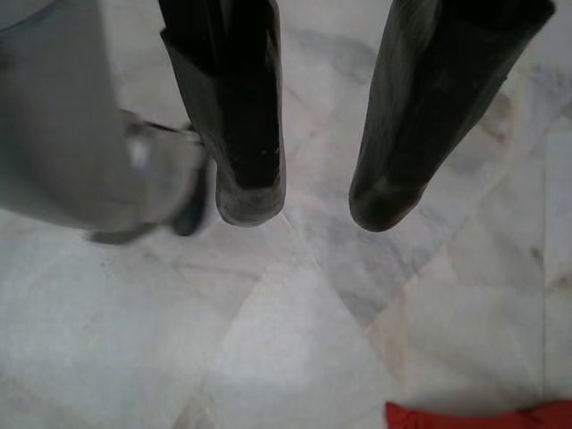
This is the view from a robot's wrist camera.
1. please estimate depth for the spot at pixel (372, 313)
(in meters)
0.617 meters.
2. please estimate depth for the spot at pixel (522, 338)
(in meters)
0.645 meters.
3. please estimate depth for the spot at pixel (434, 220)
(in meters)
0.650 meters.
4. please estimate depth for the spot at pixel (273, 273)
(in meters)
0.607 meters.
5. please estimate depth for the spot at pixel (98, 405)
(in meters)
0.557 meters.
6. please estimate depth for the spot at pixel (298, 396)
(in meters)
0.589 meters.
